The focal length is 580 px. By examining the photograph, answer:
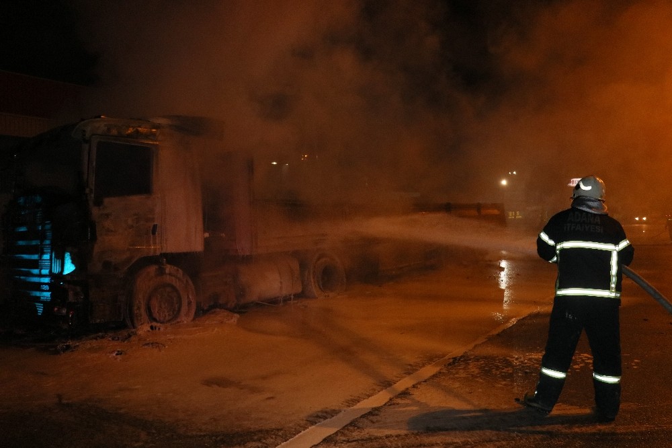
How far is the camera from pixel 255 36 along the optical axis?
909 cm

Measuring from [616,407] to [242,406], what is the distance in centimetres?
261

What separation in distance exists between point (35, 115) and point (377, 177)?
9494 mm

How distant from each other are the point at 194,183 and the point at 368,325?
2.86m

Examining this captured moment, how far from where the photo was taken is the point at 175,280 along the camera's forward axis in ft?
23.3

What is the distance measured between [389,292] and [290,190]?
2538mm

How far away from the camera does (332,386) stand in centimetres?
480

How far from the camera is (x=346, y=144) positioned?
37.7ft

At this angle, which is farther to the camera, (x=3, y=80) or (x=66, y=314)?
(x=3, y=80)

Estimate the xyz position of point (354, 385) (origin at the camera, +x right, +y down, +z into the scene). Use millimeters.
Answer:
(154, 1343, 4832)

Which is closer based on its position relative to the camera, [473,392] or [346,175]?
[473,392]

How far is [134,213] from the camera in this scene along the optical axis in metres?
6.71

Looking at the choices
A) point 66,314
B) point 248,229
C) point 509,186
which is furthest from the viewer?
point 509,186

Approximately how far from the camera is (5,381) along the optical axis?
491 centimetres

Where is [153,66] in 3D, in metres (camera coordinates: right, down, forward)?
(-2.85, -2.45, 9.04)

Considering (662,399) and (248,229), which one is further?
(248,229)

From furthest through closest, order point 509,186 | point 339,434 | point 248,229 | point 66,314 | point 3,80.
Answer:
point 509,186, point 3,80, point 248,229, point 66,314, point 339,434

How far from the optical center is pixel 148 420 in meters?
4.02

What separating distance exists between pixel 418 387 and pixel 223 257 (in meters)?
4.20

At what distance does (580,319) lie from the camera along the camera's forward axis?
12.8 feet

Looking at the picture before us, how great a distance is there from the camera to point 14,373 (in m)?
5.14

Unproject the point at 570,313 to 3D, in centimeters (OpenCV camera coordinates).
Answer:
(158, 60, 392)

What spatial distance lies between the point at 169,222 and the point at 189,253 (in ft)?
2.01
